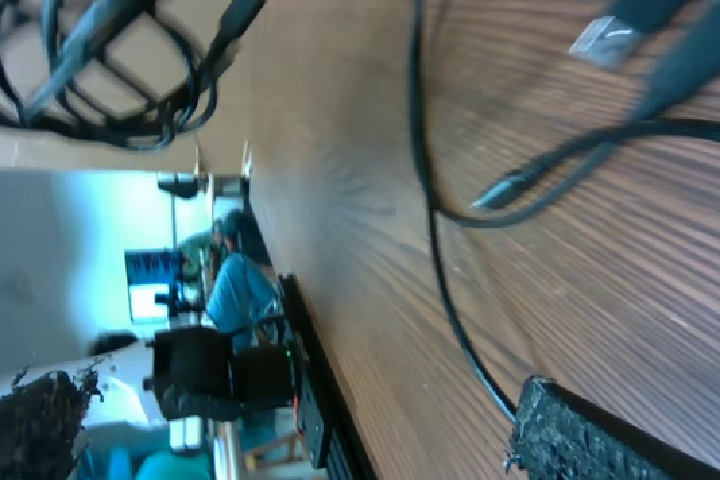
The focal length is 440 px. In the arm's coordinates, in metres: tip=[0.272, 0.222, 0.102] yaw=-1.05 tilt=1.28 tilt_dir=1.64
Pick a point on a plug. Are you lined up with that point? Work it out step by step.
Plug: pixel (602, 34)
Spot straight below the gripper: (678, 353)
Offset right in the image ≈ -0.022 m
Offset up in the image ≈ 0.105 m
Image right, in the arm's axes = (cos(yaw), sin(yaw)) = (cos(-1.05), sin(-1.05)) = (0.498, -0.867)
Image up, in the arm's axes = (-sin(yaw), cos(yaw)) = (0.867, 0.498)
Move = offset right * image right + offset up * image up = -0.022 * (0.498, -0.867) + 0.105 * (0.867, 0.498) = (0.080, 0.071) m
New position = tip + move = (0.272, 0.222) + (0.080, 0.071) = (0.352, 0.293) m
Length of the move = sqrt(0.080^2 + 0.071^2) = 0.107 m
Lined up (within 0.02 m)? 0.107 >= 0.02, so no
